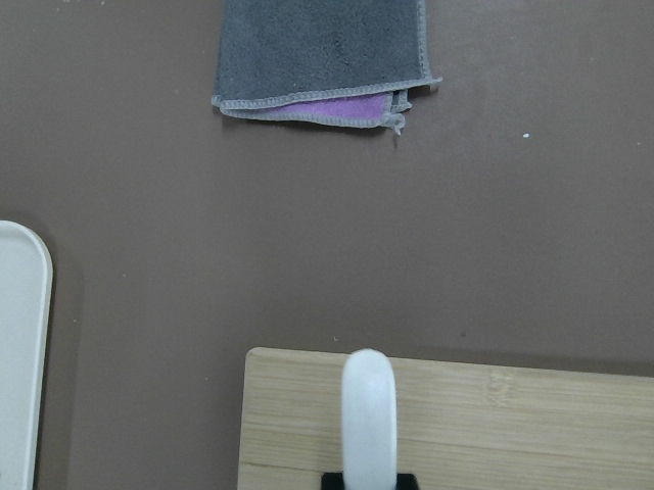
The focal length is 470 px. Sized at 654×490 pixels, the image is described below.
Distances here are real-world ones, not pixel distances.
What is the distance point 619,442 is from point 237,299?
0.227 meters

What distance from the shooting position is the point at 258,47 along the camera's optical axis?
0.289m

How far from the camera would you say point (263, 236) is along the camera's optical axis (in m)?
0.297

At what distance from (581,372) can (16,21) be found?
433 millimetres

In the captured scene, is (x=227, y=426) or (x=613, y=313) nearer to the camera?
(x=613, y=313)

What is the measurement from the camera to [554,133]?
277 mm

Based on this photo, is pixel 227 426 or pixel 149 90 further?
pixel 149 90

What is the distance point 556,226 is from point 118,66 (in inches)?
11.71

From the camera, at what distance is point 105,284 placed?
1.013 feet

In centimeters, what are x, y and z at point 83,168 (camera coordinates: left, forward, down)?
(16.4, 31.6, -5.0)

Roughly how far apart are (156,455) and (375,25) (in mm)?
298

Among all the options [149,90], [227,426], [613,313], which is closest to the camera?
[613,313]

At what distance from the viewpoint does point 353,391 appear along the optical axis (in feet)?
0.488

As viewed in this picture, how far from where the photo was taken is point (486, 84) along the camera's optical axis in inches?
11.17

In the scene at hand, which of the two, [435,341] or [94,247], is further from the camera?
[94,247]

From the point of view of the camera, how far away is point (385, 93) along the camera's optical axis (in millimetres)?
281

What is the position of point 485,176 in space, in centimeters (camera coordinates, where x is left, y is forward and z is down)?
(-9.4, 28.1, -4.0)

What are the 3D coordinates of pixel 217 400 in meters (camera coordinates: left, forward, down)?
(0.069, 0.294, 0.098)

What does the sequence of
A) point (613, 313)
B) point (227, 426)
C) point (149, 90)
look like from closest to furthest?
point (613, 313) < point (227, 426) < point (149, 90)

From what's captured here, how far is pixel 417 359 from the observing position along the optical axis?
27.1 cm

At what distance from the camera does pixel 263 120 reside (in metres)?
0.301

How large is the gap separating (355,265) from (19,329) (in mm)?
226

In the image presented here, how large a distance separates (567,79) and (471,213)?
0.097 meters
